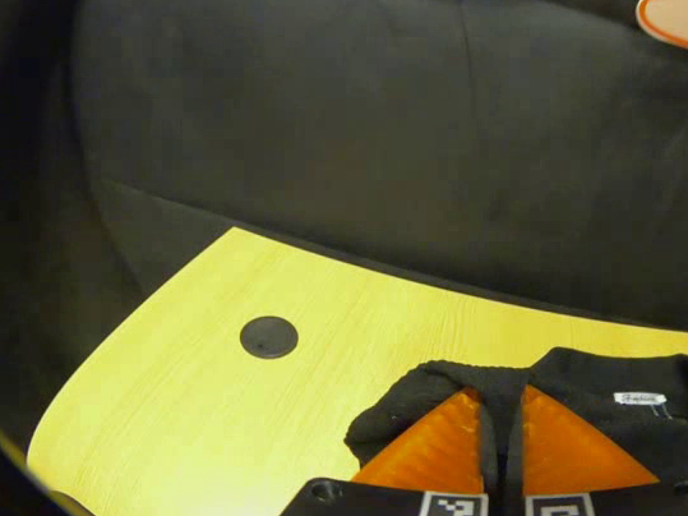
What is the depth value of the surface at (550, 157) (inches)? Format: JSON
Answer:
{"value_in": 12.4}
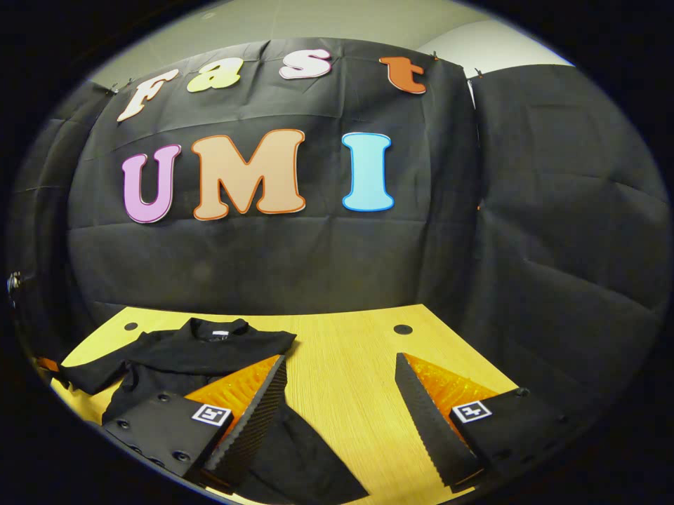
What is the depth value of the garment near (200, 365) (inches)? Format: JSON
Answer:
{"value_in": 13.6}
